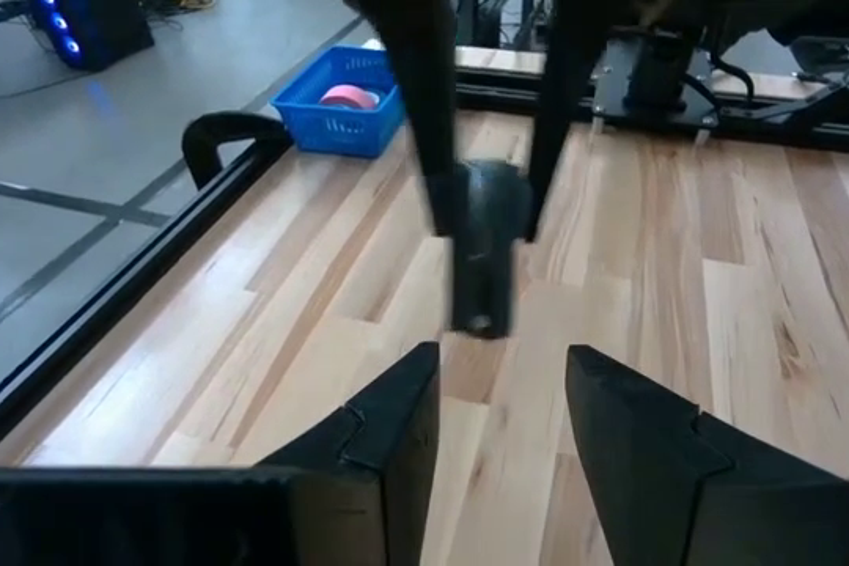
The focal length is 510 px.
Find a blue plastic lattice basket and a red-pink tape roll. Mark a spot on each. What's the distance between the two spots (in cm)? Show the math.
Blue plastic lattice basket: at (327, 128), depth: about 50.4 cm
Red-pink tape roll: at (346, 95), depth: about 50.2 cm
Gap in the image plane: about 3.7 cm
Depth gap = 50.4 - 50.2 = 0.2 cm
Distance = sqrt(gap in the image plane^2 + depth gap^2) = sqrt(3.7^2 + 0.2^2) = 3.7 cm
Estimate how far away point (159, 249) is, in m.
0.404
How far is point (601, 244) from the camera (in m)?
0.421
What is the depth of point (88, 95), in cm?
273.0
